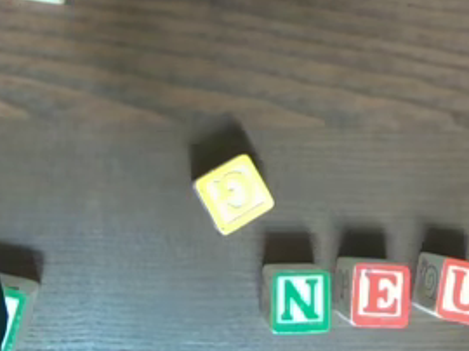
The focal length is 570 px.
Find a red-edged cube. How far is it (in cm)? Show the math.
Pixel: (370, 301)
Edge pixels: (372, 261), (372, 327)
Apparent size = 327 - 261 = 66 px
Physical size ~ 3.3 cm
Distance from the camera = focal length * physical size / apparent size = 570 * 3.3 / 66 = 28.5 cm
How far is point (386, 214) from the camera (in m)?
0.323
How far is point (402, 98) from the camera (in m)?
0.336
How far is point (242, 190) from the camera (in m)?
0.280
